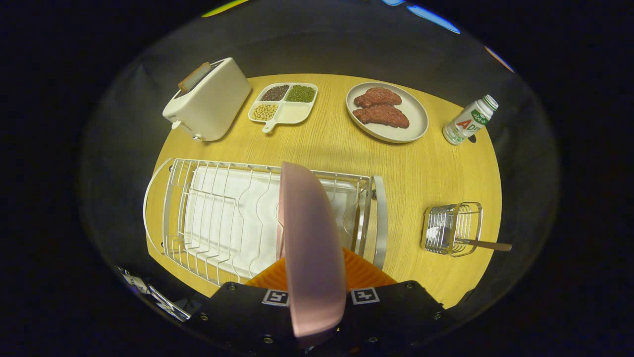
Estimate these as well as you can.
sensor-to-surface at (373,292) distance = 6 centimeters
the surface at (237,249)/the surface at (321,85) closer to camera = The surface at (237,249)
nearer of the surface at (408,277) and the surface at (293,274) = The surface at (293,274)
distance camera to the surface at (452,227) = 18 centimeters
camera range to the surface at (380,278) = 8 centimeters
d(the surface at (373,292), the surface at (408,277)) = 27 centimeters
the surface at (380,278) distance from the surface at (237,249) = 28 centimeters
